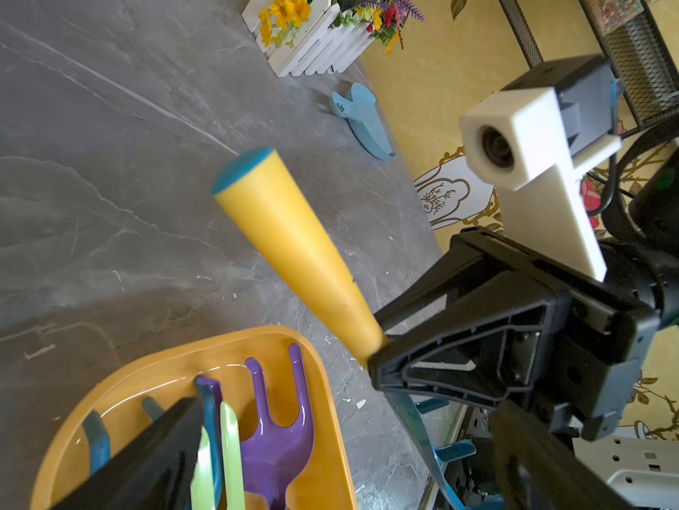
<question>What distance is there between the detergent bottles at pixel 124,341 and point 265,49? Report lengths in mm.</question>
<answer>I can't see the detergent bottles here.</answer>
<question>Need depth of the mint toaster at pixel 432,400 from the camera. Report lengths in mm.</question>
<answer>I can't tell, because I don't see any mint toaster.</answer>
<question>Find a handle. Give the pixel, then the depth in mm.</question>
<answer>293,236, 96 millimetres</answer>
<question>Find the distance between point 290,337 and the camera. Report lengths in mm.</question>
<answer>Around 229 millimetres</answer>
